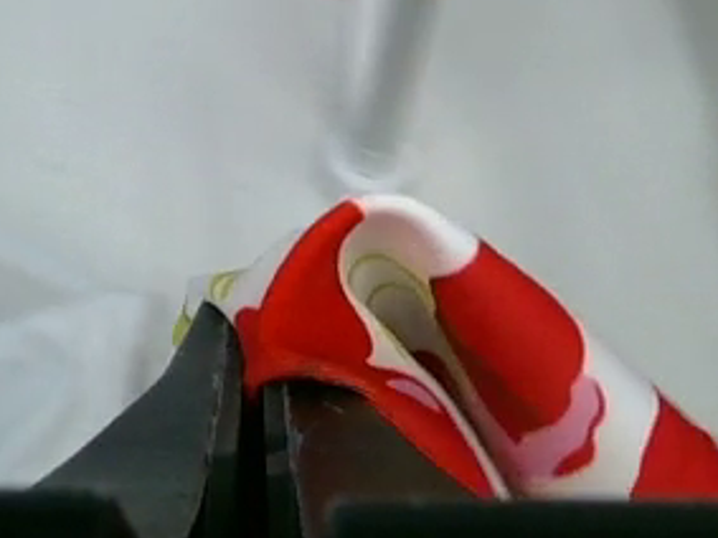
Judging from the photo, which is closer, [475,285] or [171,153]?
[475,285]

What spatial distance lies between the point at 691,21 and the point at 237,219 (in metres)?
0.36

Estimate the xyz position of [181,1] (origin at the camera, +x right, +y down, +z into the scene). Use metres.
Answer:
(-0.130, -0.196, 0.707)

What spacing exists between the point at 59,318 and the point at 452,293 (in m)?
0.30

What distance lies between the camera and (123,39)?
2.249ft

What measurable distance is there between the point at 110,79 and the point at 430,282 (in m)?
0.56

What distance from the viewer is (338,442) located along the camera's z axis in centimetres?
9.2

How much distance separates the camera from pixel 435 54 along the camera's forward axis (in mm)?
692

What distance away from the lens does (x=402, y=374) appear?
0.12 metres

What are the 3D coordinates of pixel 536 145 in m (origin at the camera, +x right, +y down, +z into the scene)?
(0.116, -0.081, 0.656)

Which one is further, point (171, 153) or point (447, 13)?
point (447, 13)

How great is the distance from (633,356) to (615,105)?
0.609ft

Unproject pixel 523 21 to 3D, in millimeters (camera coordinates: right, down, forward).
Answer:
(118, -178, 711)

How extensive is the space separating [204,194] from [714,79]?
35.9 centimetres

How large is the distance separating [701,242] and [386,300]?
0.52 m

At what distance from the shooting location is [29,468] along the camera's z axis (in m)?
0.08

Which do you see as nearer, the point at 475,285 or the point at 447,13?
the point at 475,285

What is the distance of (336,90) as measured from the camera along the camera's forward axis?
0.67 m

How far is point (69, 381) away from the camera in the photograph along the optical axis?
0.42 metres

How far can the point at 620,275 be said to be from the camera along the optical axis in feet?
2.00

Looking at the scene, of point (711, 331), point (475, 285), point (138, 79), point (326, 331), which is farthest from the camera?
point (138, 79)

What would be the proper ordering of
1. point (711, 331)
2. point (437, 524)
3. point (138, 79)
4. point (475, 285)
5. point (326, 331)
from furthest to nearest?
point (138, 79)
point (711, 331)
point (475, 285)
point (326, 331)
point (437, 524)

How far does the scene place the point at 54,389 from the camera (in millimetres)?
426
